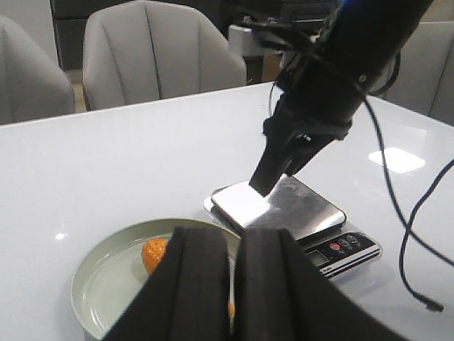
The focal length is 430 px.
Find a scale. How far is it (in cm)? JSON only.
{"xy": [334, 245], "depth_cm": 51.3}
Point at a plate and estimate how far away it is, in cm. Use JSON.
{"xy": [111, 274], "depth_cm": 47.0}
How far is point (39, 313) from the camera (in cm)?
43.4
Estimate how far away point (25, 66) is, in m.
1.046
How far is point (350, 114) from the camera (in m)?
0.361
